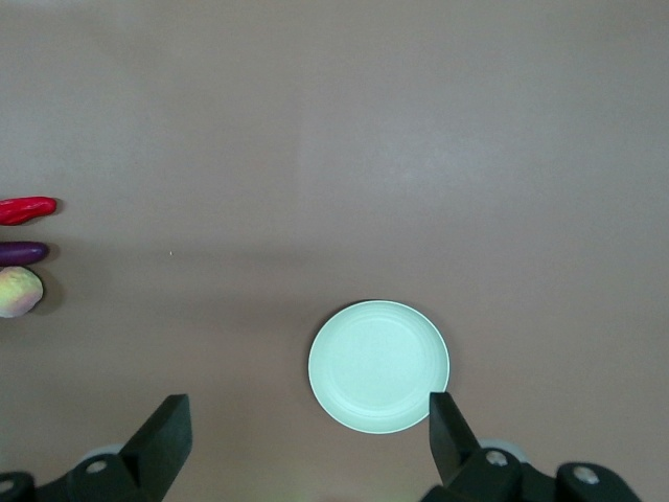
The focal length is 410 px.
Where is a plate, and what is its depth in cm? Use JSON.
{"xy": [379, 355], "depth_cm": 65.8}
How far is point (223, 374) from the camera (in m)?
0.683
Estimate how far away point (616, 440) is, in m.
0.671
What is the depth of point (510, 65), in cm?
59.2
